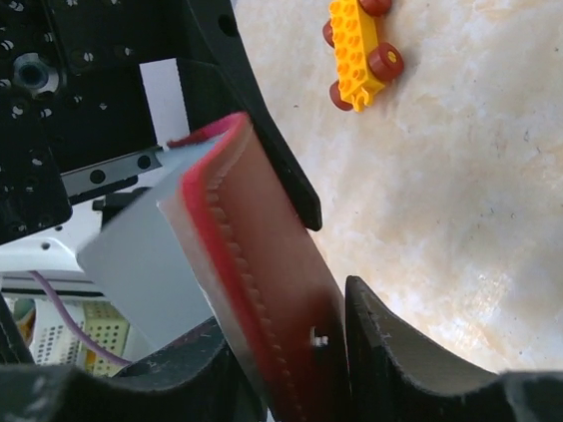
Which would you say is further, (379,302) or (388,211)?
(388,211)

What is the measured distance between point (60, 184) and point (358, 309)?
4.37 inches

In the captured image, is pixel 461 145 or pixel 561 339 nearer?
pixel 561 339

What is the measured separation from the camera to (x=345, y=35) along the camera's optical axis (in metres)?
0.352

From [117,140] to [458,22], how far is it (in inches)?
9.55

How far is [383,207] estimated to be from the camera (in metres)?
0.327

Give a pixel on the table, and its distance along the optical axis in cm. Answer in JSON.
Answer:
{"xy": [544, 211], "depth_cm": 22.2}

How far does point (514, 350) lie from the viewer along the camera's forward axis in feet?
0.739

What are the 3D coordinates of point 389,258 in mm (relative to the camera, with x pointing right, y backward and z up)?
(81, -314, -36)

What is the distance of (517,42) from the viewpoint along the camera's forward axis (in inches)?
9.87

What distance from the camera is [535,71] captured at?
0.239m

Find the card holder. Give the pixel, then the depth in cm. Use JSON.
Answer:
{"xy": [265, 271], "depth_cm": 9.1}

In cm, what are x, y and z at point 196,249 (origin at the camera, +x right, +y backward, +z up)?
(-1.5, -7.9, -0.7)

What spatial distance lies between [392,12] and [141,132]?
26.2 centimetres

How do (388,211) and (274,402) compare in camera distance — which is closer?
(274,402)

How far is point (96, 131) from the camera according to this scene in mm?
168

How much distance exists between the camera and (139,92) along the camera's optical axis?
0.168 metres

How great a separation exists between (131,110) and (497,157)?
0.670ft

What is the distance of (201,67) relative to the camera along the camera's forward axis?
0.522ft
